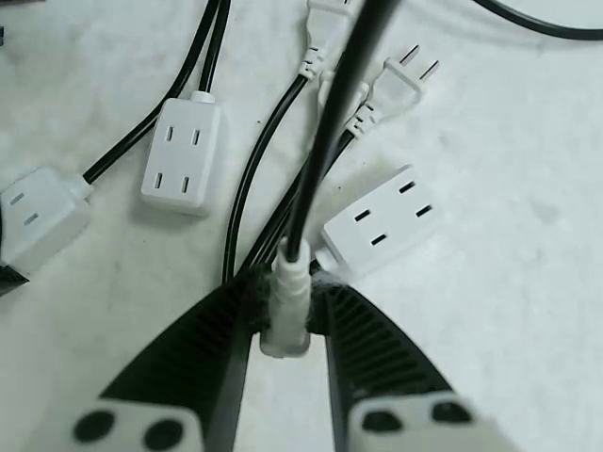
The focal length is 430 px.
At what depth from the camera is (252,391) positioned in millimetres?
180

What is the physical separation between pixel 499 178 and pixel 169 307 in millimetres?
159

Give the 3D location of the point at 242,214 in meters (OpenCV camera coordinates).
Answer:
(-0.025, -0.003, 0.197)

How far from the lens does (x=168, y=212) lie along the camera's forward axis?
20.0 centimetres

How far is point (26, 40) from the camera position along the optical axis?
0.23 m

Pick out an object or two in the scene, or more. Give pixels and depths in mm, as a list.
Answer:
- loose plug (398, 83): 200 mm

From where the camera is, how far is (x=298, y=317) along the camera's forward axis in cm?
12.4

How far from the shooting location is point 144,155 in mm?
207

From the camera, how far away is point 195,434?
70 millimetres

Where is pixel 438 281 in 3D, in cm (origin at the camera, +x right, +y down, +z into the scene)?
(6.1, 2.6, 18.5)

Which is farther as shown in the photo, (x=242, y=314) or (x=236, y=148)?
(x=236, y=148)

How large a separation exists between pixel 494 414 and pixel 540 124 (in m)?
0.13

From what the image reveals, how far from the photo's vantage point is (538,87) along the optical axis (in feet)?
0.67

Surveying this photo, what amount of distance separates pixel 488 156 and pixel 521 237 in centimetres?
3.9

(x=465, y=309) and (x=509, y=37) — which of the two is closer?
(x=465, y=309)

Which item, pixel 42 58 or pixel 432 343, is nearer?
pixel 432 343

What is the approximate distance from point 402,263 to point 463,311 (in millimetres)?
31

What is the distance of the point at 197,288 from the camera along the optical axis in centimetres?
19.1
